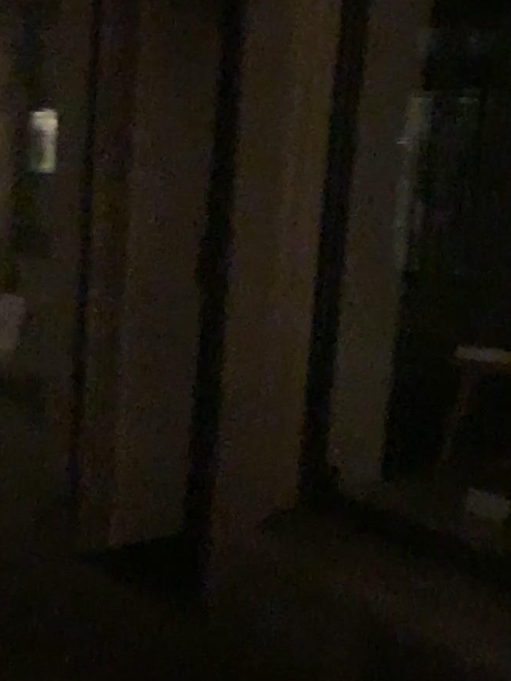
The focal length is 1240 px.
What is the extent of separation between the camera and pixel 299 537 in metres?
3.67

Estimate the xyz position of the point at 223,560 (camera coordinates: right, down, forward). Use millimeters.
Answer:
(-99, 685, 3875)

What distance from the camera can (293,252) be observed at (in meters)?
3.66

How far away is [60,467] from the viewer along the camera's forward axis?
15.1ft

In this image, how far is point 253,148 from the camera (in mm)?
3668

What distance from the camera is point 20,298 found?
4722 millimetres

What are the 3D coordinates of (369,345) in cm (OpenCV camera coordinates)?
(36, 2, 397)

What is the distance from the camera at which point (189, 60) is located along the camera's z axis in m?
4.54

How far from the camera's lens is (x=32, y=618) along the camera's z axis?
4068 millimetres

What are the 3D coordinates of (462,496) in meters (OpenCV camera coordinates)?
(0.65, 0.49, 3.96)

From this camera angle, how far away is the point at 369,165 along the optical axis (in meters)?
3.80

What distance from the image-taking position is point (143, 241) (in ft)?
15.0
